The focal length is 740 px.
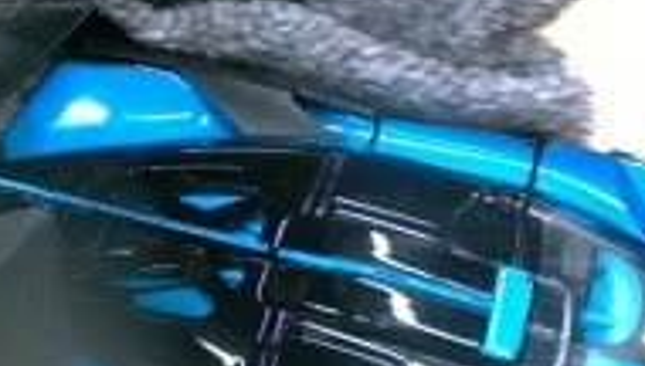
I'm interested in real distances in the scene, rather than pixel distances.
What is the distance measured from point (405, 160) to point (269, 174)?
0.062 ft

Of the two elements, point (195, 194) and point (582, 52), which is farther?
point (582, 52)

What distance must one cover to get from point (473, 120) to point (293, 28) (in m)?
0.03

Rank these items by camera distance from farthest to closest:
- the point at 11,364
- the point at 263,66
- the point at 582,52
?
1. the point at 582,52
2. the point at 263,66
3. the point at 11,364

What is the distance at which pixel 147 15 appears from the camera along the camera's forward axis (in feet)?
0.38

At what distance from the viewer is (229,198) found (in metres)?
0.10

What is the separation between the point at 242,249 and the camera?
9.4 cm

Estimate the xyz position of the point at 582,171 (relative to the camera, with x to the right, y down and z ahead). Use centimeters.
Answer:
(3.7, -0.2, 10.4)

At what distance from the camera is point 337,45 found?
0.376 ft

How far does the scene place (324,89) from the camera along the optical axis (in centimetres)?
11.6

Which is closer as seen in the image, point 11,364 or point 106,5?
point 11,364

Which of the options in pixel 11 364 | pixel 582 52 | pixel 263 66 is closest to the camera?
pixel 11 364

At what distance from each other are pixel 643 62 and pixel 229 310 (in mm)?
98

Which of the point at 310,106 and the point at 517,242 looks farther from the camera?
the point at 310,106

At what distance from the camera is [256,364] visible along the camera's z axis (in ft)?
0.29

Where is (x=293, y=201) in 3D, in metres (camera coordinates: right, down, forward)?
(-0.004, 0.002, 0.097)

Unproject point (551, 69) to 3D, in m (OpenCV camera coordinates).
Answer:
(0.036, -0.018, 0.115)

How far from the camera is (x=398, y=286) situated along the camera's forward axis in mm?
87

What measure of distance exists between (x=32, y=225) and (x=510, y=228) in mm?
56

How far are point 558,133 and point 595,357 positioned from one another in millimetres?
39

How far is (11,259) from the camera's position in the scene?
7.2 cm

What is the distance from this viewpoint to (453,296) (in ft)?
0.28
